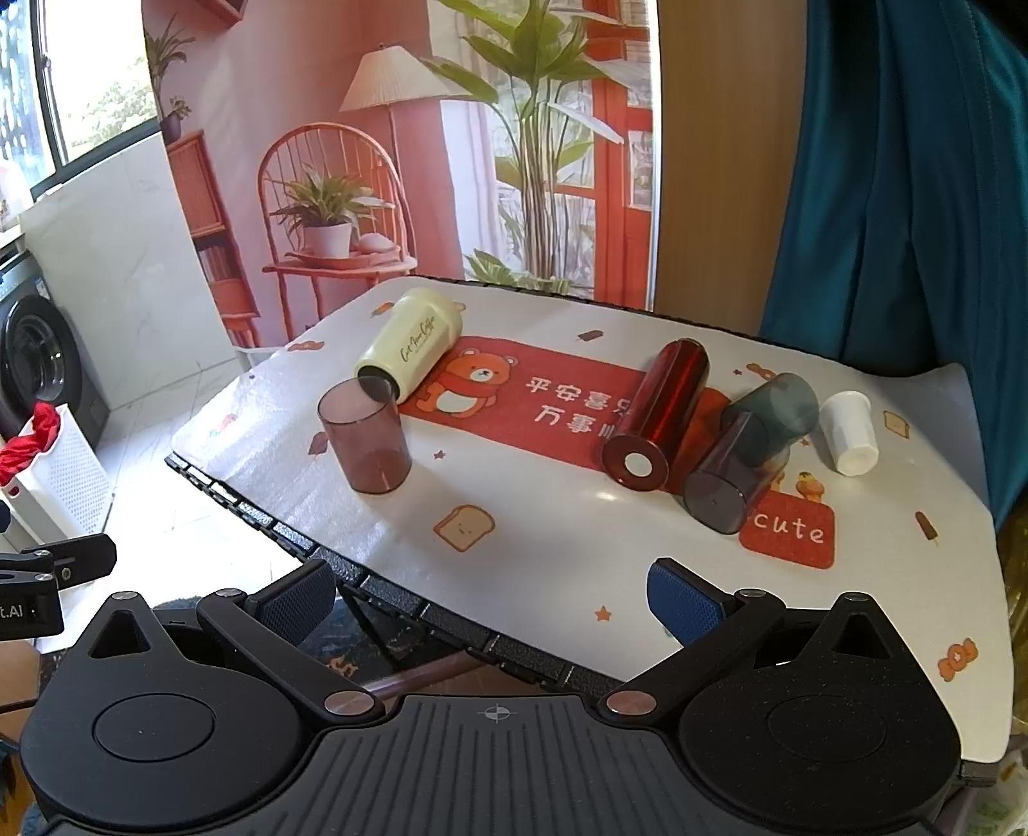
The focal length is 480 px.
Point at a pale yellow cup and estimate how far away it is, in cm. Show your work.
Pixel: (411, 343)
Endpoints: (384, 324), (439, 359)
Size in pixels = sqrt((439 - 384)^2 + (359 - 324)^2) = 65 px
Actual size: about 7.4 cm
Distance = focal length * actual size / size in pixels = 480 * 7.4 / 65 = 54.6 cm
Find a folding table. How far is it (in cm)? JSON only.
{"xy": [527, 566], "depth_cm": 36.7}
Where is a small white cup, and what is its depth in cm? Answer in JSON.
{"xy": [849, 433], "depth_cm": 37.0}
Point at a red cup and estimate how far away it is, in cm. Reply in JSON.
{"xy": [658, 418], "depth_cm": 39.8}
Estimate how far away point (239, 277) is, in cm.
113.1
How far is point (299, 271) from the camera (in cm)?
107.2
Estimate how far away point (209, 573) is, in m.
0.96
